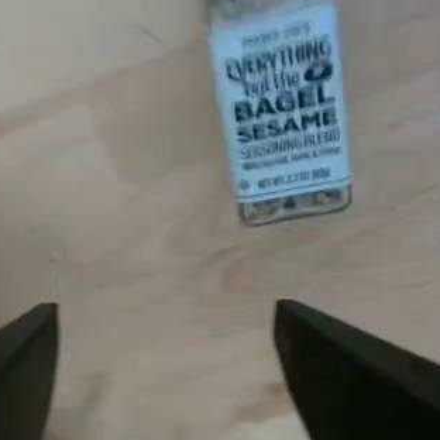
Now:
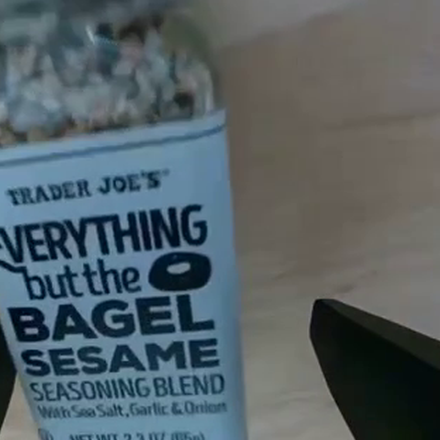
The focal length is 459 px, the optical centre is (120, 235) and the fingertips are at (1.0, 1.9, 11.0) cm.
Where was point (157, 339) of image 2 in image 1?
[307, 111]
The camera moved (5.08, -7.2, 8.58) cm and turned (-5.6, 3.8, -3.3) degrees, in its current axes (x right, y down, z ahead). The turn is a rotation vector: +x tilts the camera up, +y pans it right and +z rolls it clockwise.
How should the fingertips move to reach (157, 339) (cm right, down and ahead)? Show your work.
Match in image 1: (307, 111)
Lens distortion: small
Without the rotation = (307, 111) rotated by (5.6, -3.8, 3.3) degrees = (286, 76)
Shift in y = 76 − 339 = -263 px
Pixels from centre = 76 − 235 = -159 px
Depth = (focal length × move down − pixels from centre × move ahead) ÷ shift = (459 × (-7.2) − (-159) × 8.58) ÷ (-263) = (-3304.8 − (-1364.22)) ÷ (-263) = -1940.58 ÷ (-263) = 7.4 cm
Right of the camera = (x − centre x) × depth ÷ focal length = (157 − 120) × 7.4 ÷ 459 = 0.6 cm
Down from the camera = (y − centre y) × depth ÷ focal length = (339 − 235) × 7.4 ÷ 459 = 1.7 cm
Offset = (right, down, depth) − fingertips = (0.6, 1.7, 7.4) − (1.0, 1.9, 11.0) = (-0.4, -0.2, -3.6) cm
Between the fingers? maybe
